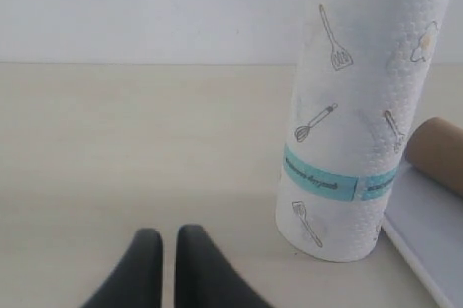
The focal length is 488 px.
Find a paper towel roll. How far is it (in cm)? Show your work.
Pixel: (361, 115)
Edges: (296, 73), (416, 104)
Size in pixels = √((416 − 296)² + (104 − 73)²) = 124 px
True size ≈ 7.5 cm
Depth = focal length × true size ÷ size in pixels = 488 × 7.5 ÷ 124 = 29.5 cm
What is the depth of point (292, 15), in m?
0.643
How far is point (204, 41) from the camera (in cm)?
65.7
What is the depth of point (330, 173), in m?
0.329
